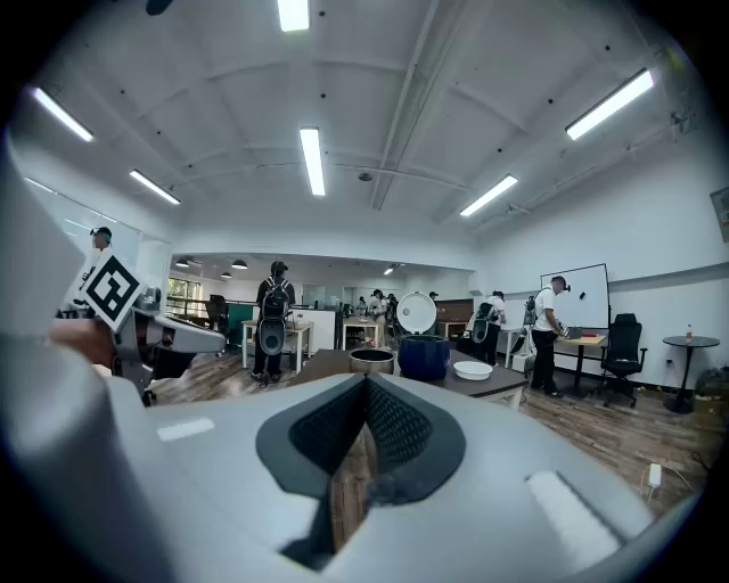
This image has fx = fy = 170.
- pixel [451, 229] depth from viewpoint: 398 cm
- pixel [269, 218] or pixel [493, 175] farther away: pixel [269, 218]
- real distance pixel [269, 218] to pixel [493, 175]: 452 cm
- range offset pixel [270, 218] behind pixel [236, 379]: 156 cm
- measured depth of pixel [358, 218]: 371 cm
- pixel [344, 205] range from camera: 366 cm
